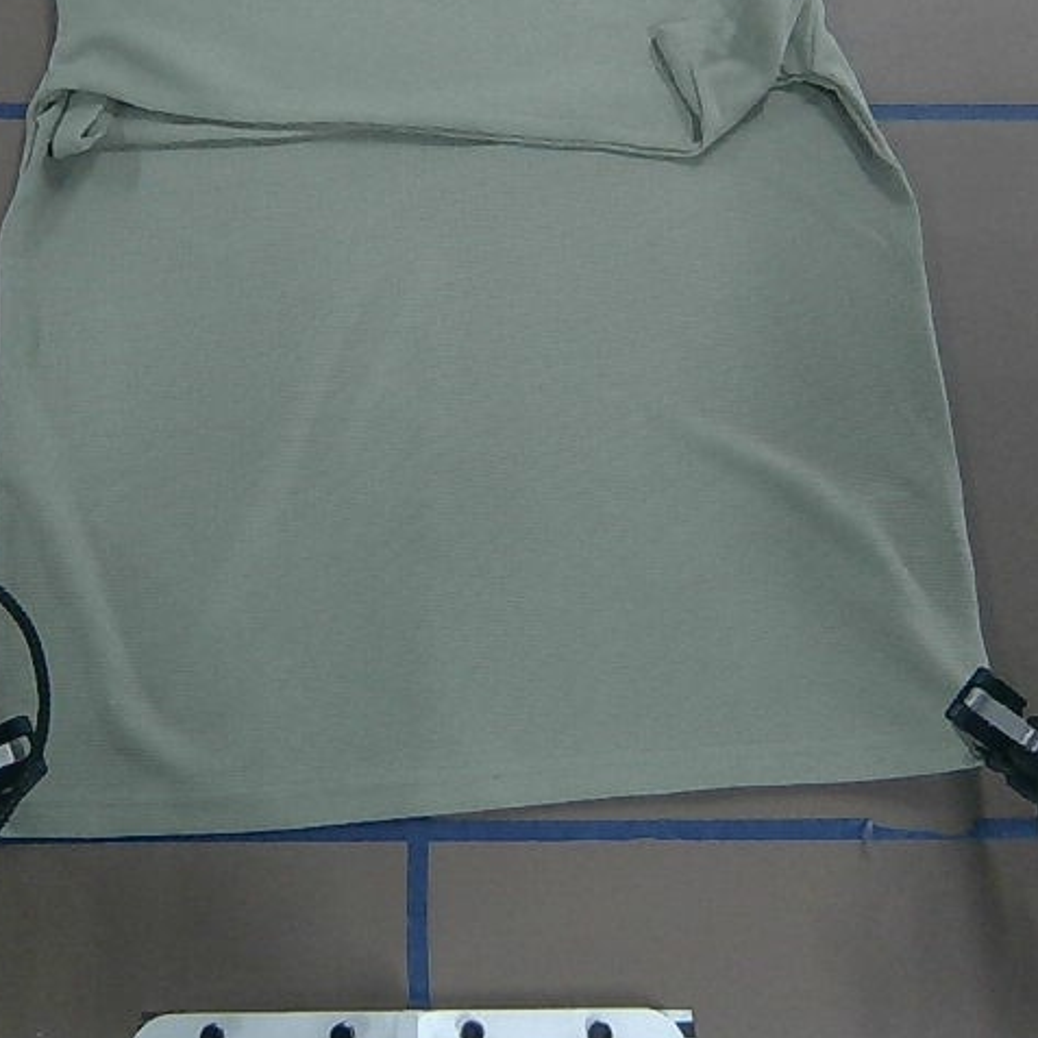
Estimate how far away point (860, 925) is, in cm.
74.5
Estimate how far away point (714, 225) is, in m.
0.876
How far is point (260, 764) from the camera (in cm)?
76.4
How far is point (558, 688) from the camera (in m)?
0.782
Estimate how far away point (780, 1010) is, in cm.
73.2
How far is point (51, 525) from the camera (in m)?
0.796
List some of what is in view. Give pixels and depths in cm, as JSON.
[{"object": "olive green long-sleeve shirt", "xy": [560, 410], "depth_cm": 83.5}]
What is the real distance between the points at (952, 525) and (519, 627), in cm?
23.6
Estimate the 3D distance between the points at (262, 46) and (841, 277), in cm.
36.3
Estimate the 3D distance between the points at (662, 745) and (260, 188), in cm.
37.9
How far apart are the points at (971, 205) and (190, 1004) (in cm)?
60.0
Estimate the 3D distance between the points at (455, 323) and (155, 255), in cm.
17.5
